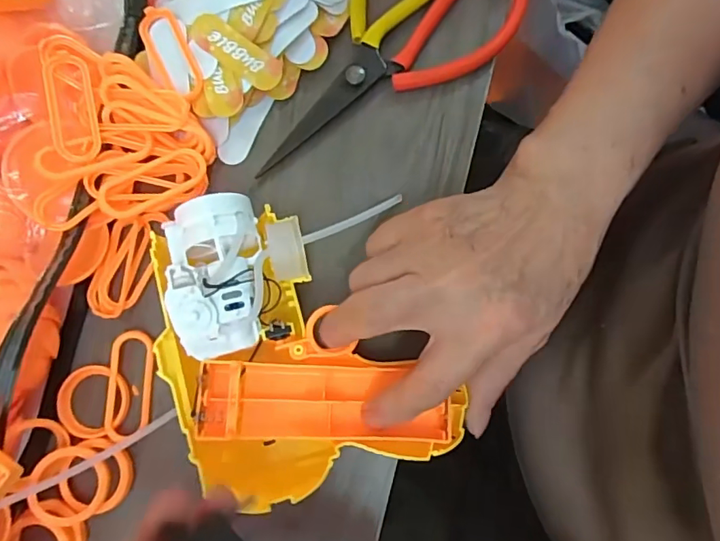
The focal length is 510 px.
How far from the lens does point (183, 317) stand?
22.0cm

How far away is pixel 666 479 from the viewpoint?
23.0cm

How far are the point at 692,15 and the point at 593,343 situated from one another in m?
0.158

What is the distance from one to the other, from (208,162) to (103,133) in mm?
51

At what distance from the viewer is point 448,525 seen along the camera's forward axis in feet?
1.265

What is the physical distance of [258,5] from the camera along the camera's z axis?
263 mm

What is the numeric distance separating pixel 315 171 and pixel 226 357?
0.350ft

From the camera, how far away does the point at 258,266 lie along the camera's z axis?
23.2 cm

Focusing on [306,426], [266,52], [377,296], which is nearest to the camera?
[377,296]

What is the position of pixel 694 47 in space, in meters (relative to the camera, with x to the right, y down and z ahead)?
(0.150, -0.099, 0.231)

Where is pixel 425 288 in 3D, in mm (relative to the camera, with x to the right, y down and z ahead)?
(27, 7, 206)

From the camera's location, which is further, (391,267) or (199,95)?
(199,95)

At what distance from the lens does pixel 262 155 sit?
277 millimetres

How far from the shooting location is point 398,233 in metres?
0.232

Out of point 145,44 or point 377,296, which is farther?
point 145,44

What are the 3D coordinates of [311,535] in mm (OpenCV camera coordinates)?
(-25, 135, 258)

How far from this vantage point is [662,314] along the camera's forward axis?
0.796ft

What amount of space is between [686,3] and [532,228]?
127 mm

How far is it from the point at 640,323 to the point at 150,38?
0.289m

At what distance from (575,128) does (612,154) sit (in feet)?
0.064

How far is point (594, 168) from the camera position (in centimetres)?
22.5

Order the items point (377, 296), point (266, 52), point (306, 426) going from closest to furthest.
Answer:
point (377, 296), point (306, 426), point (266, 52)

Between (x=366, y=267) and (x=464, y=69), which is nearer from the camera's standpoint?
(x=366, y=267)
